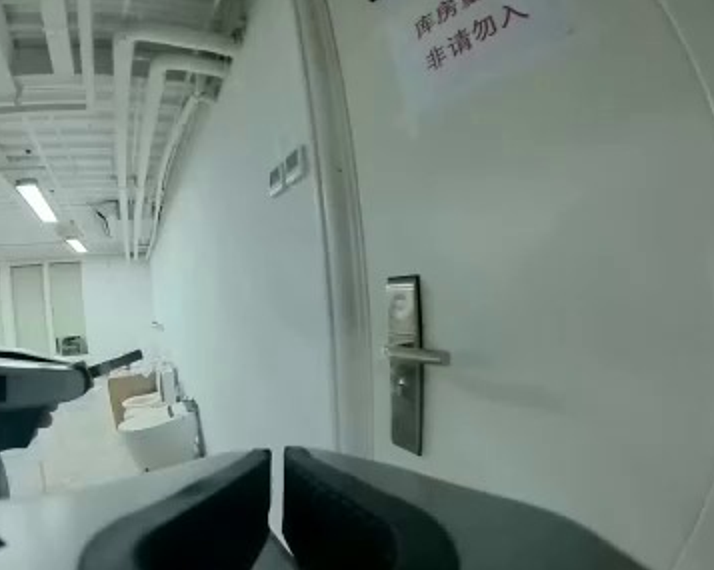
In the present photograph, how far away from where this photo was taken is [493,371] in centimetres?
43.5

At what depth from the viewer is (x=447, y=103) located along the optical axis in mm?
464

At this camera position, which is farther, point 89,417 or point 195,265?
point 89,417

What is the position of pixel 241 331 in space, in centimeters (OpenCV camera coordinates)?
(-50.0, 20.1, 123.6)

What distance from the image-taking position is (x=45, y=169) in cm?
176.8

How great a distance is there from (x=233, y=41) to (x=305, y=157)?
2.924ft

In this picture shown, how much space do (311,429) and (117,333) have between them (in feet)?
18.926

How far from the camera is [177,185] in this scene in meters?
2.265

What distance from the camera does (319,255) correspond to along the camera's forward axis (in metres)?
0.751

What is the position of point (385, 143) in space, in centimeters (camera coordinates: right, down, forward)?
(6.2, -27.4, 57.3)

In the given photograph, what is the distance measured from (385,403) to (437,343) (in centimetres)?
18.3

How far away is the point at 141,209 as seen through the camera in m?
2.733

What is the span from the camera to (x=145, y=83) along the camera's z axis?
114.3cm

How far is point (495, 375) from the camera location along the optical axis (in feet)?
1.422

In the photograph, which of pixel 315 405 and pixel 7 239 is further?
pixel 7 239

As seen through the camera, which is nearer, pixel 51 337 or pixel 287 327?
pixel 287 327

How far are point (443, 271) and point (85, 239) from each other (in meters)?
5.473

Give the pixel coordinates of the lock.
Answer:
(409,367)
